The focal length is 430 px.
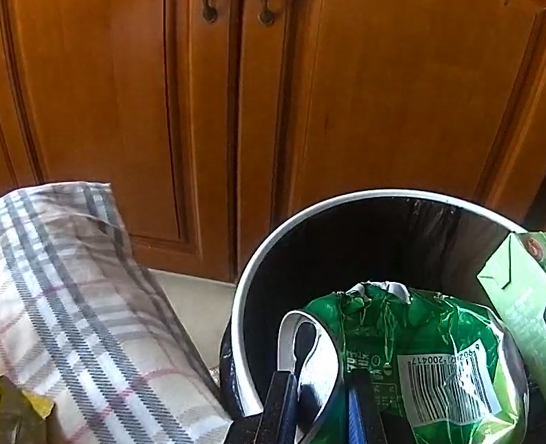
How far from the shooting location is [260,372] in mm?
172

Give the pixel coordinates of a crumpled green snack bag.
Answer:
(430, 374)

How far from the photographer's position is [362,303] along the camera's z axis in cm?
12.9

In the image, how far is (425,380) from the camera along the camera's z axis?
119mm

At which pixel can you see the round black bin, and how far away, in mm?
[261,263], 210 mm

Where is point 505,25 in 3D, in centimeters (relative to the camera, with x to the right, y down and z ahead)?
(27.0, -24.9, 42.2)

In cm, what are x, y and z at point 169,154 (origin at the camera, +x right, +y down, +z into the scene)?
(-16.0, -10.5, 64.1)

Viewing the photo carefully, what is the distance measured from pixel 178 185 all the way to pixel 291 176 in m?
0.183

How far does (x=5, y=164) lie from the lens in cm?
71.0

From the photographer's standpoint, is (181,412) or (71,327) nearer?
(181,412)

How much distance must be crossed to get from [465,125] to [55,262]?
1.658 feet

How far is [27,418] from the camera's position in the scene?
13.4 centimetres

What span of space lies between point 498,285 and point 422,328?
66 millimetres

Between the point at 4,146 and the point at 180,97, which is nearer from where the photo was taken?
the point at 180,97

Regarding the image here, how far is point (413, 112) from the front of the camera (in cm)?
52.8

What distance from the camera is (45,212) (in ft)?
0.875

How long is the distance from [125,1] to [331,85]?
30.0 cm

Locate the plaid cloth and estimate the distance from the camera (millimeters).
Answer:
(75, 318), 189 millimeters

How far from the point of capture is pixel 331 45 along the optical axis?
1.624ft

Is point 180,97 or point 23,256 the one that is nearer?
point 23,256
